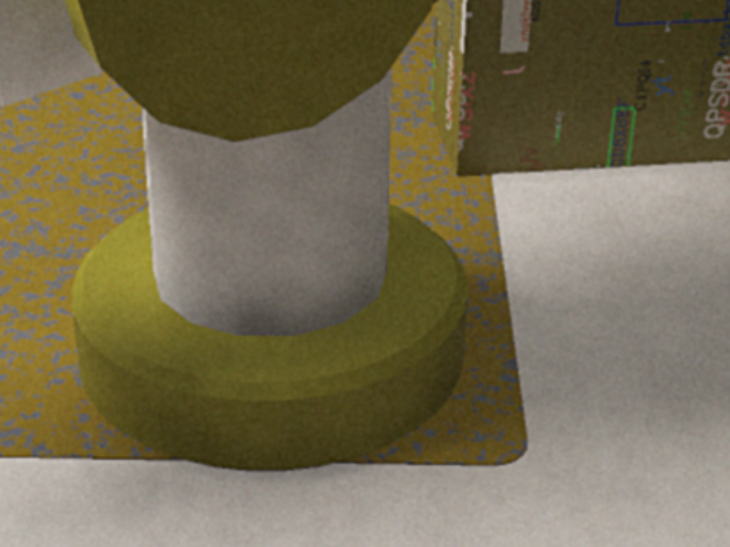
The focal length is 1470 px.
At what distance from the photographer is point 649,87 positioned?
620 millimetres

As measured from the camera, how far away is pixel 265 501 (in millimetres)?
454

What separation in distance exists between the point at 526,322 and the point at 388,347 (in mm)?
93

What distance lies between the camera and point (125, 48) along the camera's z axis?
0.361m

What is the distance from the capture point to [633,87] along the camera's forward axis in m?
0.619

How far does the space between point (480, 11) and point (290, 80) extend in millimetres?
221

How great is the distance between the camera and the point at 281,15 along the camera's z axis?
37.6 cm

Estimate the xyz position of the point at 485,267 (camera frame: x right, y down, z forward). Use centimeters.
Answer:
(4.7, -0.2, 56.9)

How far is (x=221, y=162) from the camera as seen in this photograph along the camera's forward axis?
435mm

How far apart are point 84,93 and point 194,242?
0.265 m

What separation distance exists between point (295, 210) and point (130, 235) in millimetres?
97

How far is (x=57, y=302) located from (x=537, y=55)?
219 mm

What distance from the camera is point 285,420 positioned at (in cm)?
44.9

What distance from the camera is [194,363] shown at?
45.3 cm

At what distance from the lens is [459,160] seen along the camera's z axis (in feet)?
2.052

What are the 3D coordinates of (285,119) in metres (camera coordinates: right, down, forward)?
(-0.021, -0.041, 0.392)

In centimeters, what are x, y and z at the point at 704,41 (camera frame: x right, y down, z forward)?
(14.1, -9.6, 61.2)
